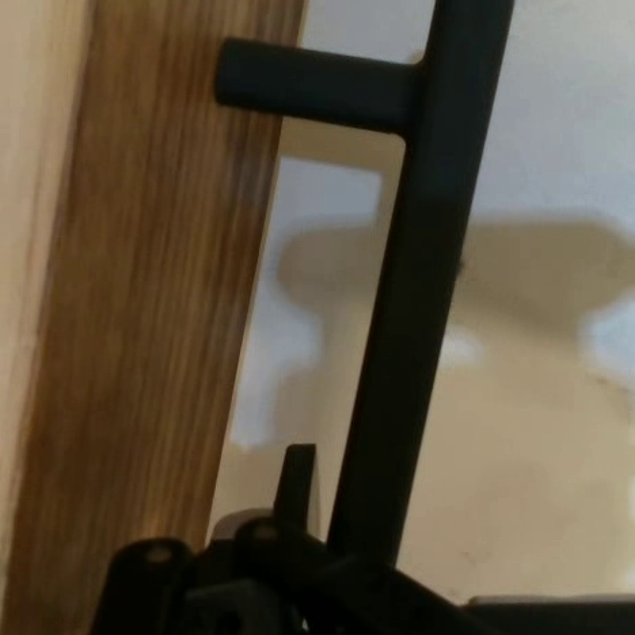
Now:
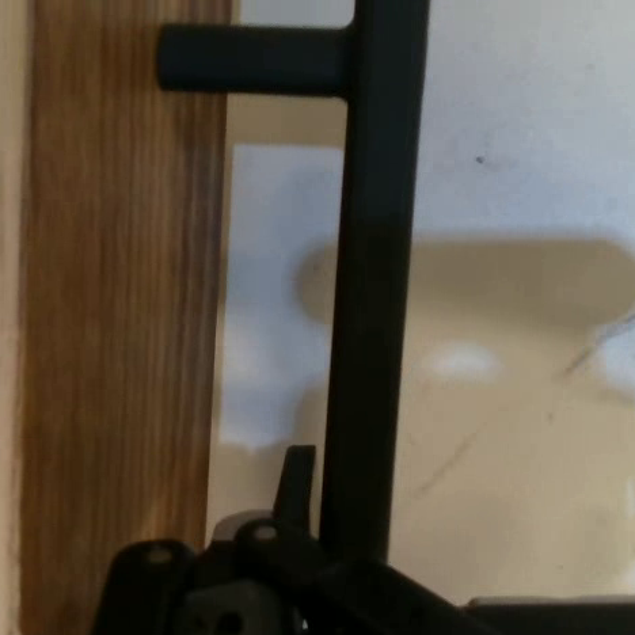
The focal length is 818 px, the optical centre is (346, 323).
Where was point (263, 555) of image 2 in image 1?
on the gripper
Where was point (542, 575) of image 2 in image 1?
out of view
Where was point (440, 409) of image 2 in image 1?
out of view
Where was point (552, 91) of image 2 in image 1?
out of view
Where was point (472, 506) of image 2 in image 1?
out of view
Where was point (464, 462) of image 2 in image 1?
out of view
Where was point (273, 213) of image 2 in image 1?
out of view
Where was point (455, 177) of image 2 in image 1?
out of view
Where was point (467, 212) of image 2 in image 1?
out of view
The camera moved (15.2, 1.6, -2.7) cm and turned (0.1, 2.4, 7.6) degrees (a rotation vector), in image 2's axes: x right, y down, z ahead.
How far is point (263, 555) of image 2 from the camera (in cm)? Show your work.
Match in image 1: it moves with the camera, so can't triangulate
Estimated depth ≈ 12.0 cm
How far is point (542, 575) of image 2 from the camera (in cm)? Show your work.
Match in image 1: out of view, so can't triangulate
Estimated depth ≈ 23.1 cm
